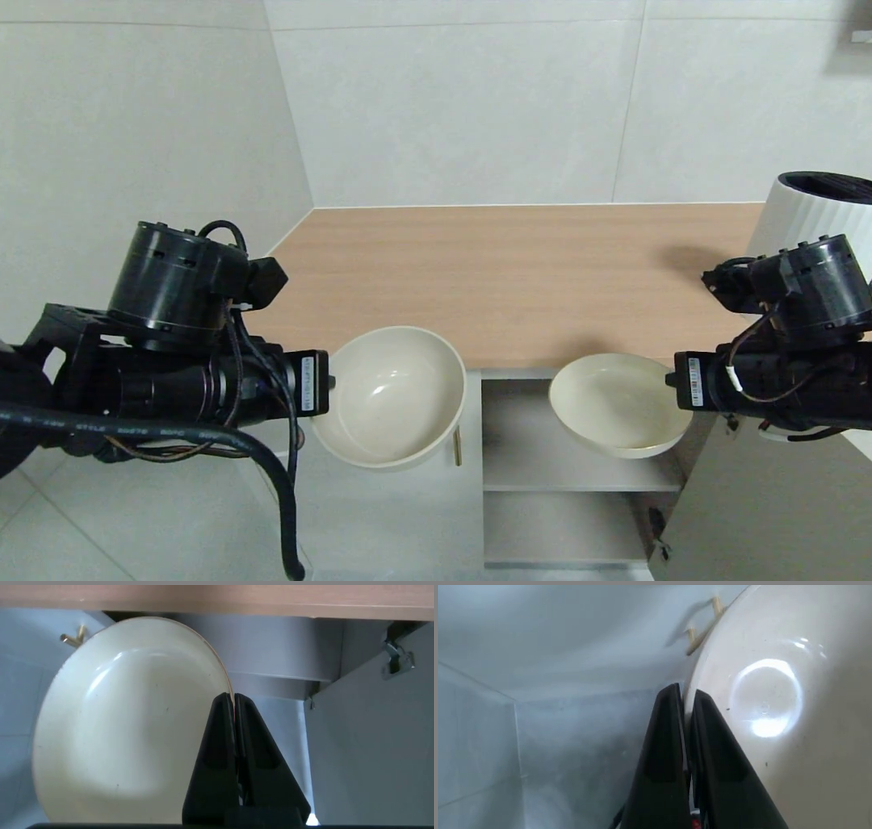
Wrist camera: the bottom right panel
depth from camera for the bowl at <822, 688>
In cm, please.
It's 18.5 cm away.
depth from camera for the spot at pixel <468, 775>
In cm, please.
It's 54.5 cm away.
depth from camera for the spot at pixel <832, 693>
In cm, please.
It's 18.4 cm away.
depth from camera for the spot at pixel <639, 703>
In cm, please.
It's 98.6 cm away.
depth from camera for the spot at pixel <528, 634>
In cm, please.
It's 30.3 cm away.
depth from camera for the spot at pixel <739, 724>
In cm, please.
It's 18.4 cm away.
